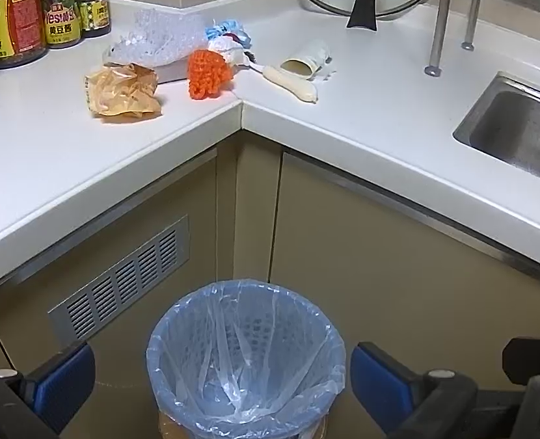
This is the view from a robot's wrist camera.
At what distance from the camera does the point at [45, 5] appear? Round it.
27 in

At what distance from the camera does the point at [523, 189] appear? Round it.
19 in

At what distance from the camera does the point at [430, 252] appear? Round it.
21 in

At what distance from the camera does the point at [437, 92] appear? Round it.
26 in

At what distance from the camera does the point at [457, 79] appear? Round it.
29 in

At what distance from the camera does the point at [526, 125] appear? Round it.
30 in

